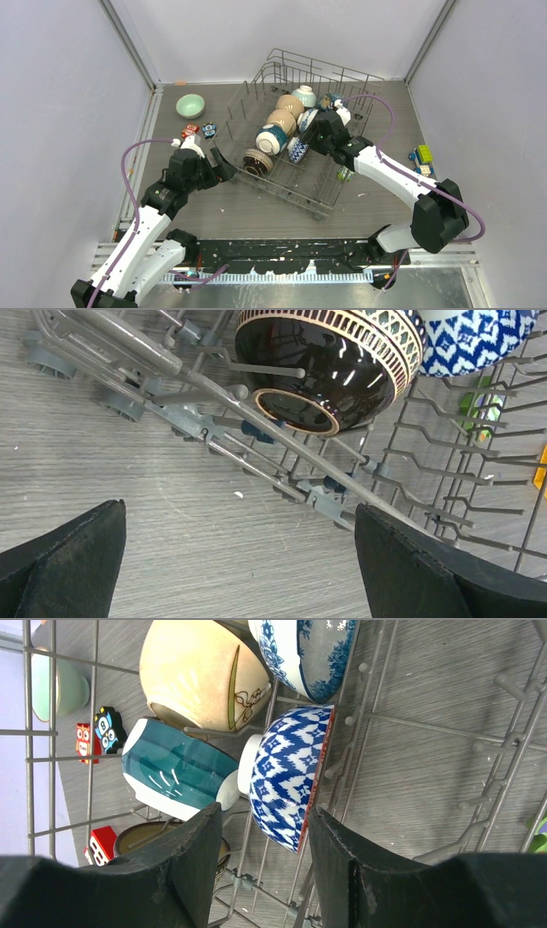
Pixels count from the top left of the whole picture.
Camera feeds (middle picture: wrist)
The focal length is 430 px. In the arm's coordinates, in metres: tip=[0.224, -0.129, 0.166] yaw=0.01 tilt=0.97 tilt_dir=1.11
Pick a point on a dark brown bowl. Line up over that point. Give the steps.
Dark brown bowl: at (325, 343)
Going straight down, the gripper lands at: (111, 475)
Offset right in the image ~ 0.065 m
Offset up in the image ~ 0.070 m
Image right, in the arm's axes = (cos(yaw), sin(yaw)) = (cos(0.01), sin(0.01)) = (1.000, 0.010)
Image up, in the arm's axes = (-sin(yaw), cos(yaw)) = (-0.010, 1.000)
Move = offset right * image right + offset up * image up = 0.065 * (1.000, 0.010) + 0.070 * (-0.010, 1.000) = (0.064, 0.071) m
New position = tip + move = (0.224, -0.129) + (0.064, 0.071) = (0.288, -0.058) m
Distance to move = sqrt(0.064**2 + 0.071**2) = 0.096 m
Lined up already (within 0.02 m)? 0.096 >= 0.02, so no
